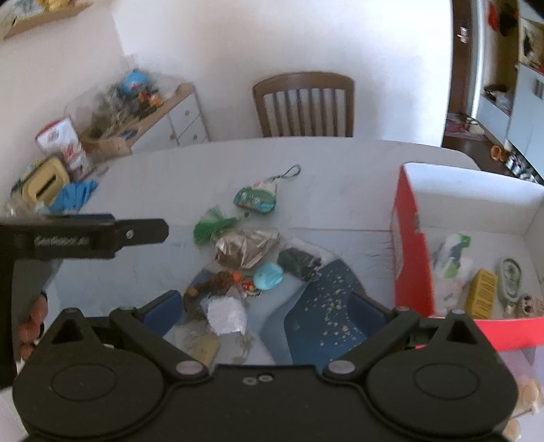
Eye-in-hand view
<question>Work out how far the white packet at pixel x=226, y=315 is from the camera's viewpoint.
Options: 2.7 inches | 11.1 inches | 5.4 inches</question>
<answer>11.1 inches</answer>
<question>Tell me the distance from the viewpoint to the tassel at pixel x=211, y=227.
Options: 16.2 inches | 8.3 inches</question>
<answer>16.2 inches</answer>
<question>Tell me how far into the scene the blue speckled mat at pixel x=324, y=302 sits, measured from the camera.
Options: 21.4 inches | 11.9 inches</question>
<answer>11.9 inches</answer>
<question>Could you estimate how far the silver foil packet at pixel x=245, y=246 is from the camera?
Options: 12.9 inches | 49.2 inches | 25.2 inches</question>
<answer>12.9 inches</answer>
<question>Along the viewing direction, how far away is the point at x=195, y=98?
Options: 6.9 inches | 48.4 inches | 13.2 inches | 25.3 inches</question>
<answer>48.4 inches</answer>
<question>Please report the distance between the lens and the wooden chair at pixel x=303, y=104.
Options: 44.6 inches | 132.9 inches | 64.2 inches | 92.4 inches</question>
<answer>44.6 inches</answer>
